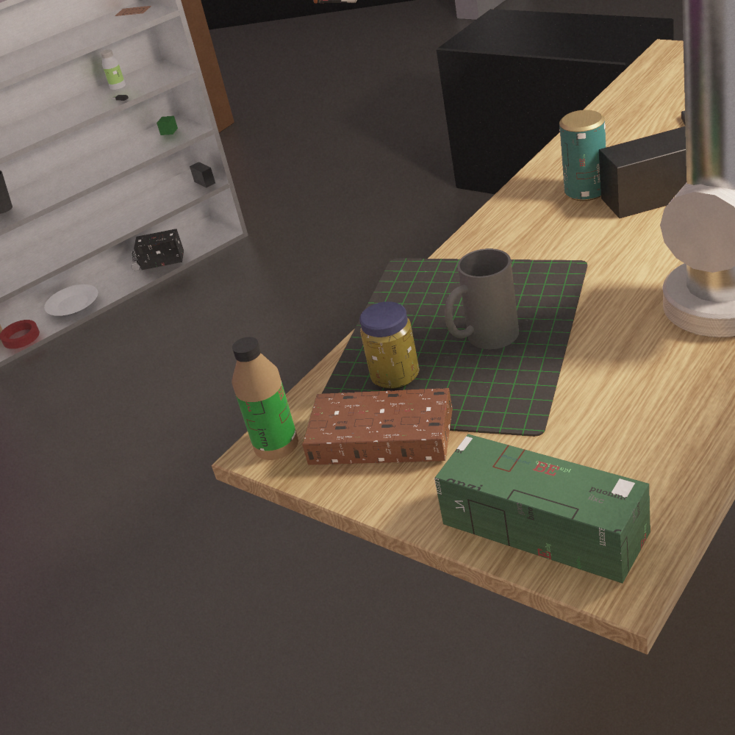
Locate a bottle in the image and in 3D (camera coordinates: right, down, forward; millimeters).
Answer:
[262, 402], at (-120, 40, 1192)

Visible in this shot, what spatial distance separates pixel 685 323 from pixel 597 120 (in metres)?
0.395

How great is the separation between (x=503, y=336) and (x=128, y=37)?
193.8cm

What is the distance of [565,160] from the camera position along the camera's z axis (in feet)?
5.138

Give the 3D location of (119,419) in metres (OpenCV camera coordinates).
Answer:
(-0.596, 0.124, 2.506)

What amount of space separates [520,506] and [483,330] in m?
0.350

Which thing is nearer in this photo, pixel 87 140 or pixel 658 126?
pixel 658 126

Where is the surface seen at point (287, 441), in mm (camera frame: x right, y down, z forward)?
(-95, 88, 1238)

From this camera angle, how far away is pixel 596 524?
38.59 inches

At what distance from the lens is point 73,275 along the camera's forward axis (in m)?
3.028

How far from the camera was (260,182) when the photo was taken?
3386 millimetres

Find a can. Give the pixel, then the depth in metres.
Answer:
(582,153), 1.539 metres

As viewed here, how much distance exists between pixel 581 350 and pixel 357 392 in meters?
0.289

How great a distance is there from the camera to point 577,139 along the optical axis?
152.8cm

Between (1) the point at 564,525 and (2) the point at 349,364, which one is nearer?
(1) the point at 564,525

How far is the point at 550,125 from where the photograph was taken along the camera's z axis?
2.787 m

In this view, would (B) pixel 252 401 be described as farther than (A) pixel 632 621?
Yes

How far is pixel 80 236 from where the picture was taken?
290.6 cm

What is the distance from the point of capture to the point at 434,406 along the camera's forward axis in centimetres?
121.2
